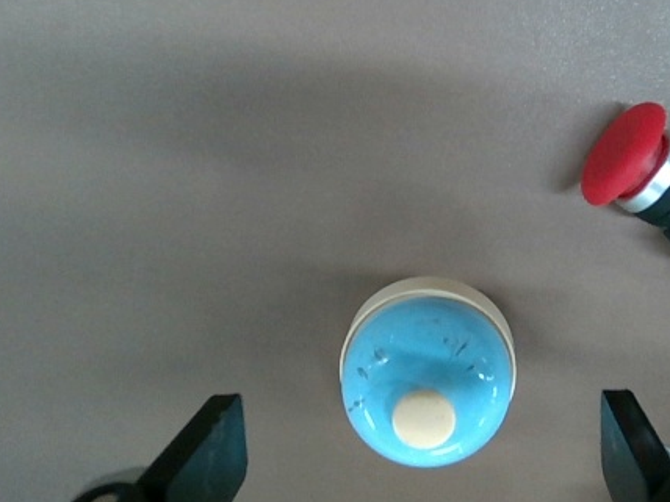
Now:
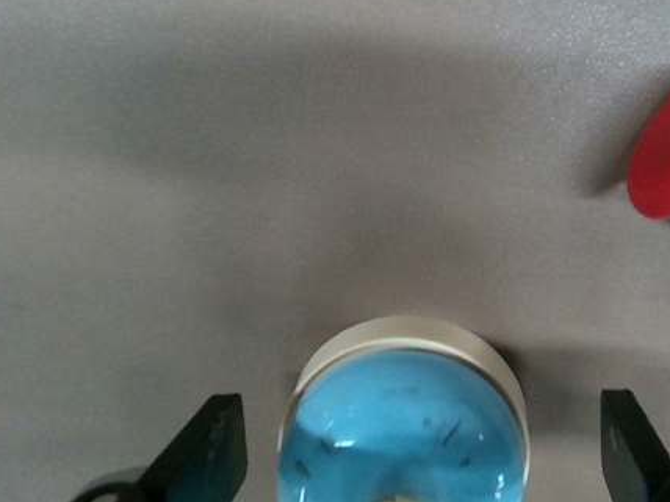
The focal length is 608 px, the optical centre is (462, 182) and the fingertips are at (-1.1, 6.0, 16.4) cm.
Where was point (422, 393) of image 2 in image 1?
[442, 322]
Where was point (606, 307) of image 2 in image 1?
[570, 270]
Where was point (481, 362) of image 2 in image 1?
[482, 306]
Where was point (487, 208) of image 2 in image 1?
[486, 200]
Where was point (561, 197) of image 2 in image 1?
[537, 193]
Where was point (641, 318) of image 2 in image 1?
[594, 278]
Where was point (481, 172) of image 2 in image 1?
[480, 175]
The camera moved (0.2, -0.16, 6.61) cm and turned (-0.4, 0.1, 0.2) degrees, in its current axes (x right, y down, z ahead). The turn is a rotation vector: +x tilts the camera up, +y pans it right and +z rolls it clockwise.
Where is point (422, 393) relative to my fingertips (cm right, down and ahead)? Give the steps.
Same point in image 1: (442, 322)
Lens distortion: small
Corrected for the turn = (442, 322) rotated by (0.4, -0.1, -0.2) degrees = (441, 318)
Disparity in y = 318 - 393 = -75 px
Pixels from centre = 318 - 182 = 136 px
Depth = (focal length * move down - pixels from centre * move ahead) / disparity = (608 * (-0.16) - 136 * 6.61) / (-75) = (-97.28 - 898.96) / (-75) = -996.24 / (-75) = 13.3 cm
Right of the camera = (x - centre x) * depth / focal length = (422 - 462) * 13.3 / 608 = -0.9 cm
Down from the camera = (y - centre y) * depth / focal length = (393 - 182) * 13.3 / 608 = 4.6 cm
From the fingertips = (right, down, depth) - fingertips = (-0.9, 4.6, 13.3) - (-1.1, 6.0, 16.4) = (0.2, -1.4, -3.1) cm
If I closed now, would that point be between the fingertips? maybe
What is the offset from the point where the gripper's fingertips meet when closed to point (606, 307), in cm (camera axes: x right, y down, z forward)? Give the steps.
Same point in image 1: (570, 270)
Lens distortion: small
Corrected for the turn = (570, 270) rotated by (0.4, -0.1, -0.2) degrees = (569, 265)
Disparity in y = 265 - 307 = -42 px
Pixels from centre = 265 - 182 = 83 px
Depth = (focal length * move down - pixels from centre * move ahead) / disparity = (608 * (-0.16) - 83 * 6.61) / (-42) = (-97.28 - 548.63) / (-42) = -645.91 / (-42) = 15.4 cm
Right of the camera = (x - centre x) * depth / focal length = (606 - 462) * 15.4 / 608 = 3.6 cm
Down from the camera = (y - centre y) * depth / focal length = (307 - 182) * 15.4 / 608 = 3.2 cm
From the fingertips = (right, down, depth) - fingertips = (3.6, 3.2, 15.4) - (-1.1, 6.0, 16.4) = (4.7, -2.8, -1.0) cm
If I closed now, would that point be between the fingertips? no
